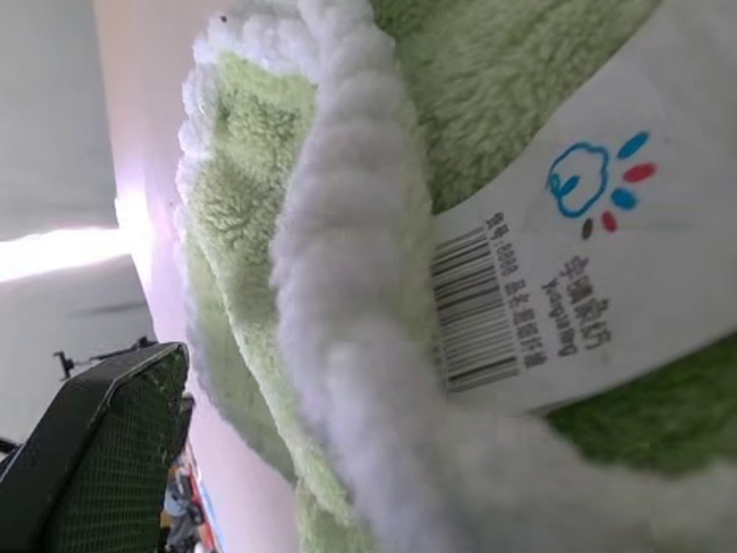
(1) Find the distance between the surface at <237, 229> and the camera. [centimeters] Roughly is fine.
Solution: 11 centimeters.
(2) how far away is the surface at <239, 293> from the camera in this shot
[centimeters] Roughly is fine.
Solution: 11 centimeters.
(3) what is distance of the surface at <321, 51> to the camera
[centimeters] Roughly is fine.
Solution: 9 centimeters.
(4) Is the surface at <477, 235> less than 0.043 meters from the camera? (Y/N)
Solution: N.
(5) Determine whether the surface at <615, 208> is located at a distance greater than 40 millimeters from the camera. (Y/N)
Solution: Y.
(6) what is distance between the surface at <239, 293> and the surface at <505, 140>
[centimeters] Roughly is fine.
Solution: 5 centimeters.
